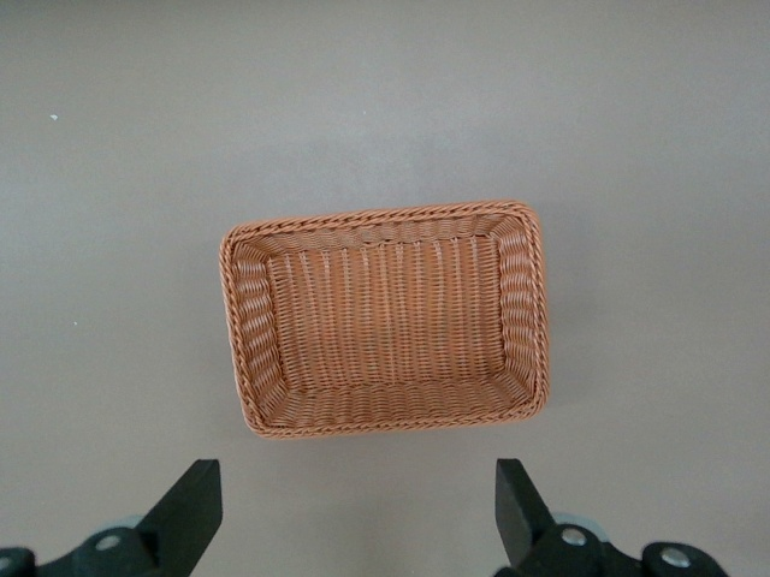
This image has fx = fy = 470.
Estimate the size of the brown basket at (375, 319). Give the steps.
Physical size: about 33.7 cm
Edges: (230, 332), (546, 307)
Size in pixels = sqrt((546 - 230)^2 + (332 - 307)^2) = 317 px
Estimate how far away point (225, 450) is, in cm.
58.0
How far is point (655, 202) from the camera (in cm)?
53.6
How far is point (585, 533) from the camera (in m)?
0.104
